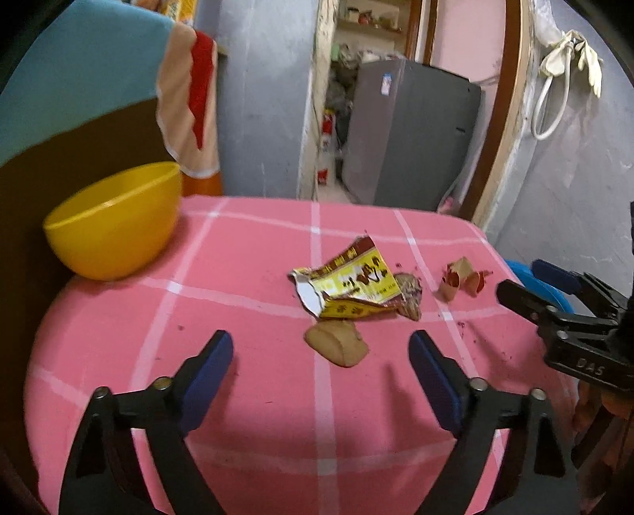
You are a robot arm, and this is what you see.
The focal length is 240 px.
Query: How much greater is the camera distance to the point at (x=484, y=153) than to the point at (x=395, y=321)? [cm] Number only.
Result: 54
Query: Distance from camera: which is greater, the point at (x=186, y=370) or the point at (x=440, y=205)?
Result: point at (x=440, y=205)
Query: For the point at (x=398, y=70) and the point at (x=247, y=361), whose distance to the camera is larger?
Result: point at (x=398, y=70)
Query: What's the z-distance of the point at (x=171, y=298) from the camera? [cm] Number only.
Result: 15
